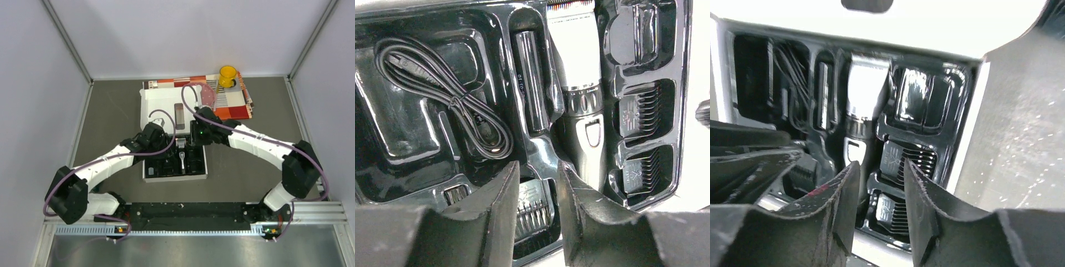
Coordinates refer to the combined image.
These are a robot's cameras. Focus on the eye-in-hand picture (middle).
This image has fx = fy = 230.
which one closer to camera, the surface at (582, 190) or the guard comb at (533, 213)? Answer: Should be the surface at (582, 190).
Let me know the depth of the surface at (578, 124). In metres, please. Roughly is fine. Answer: That's 0.18 metres.
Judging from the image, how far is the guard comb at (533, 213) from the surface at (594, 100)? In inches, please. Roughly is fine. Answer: It's about 4 inches.
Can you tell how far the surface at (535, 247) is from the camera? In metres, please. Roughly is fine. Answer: 0.19 metres.
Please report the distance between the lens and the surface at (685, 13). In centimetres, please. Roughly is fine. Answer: It's 17 centimetres away.
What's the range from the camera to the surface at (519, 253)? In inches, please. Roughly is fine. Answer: Looks like 7 inches.
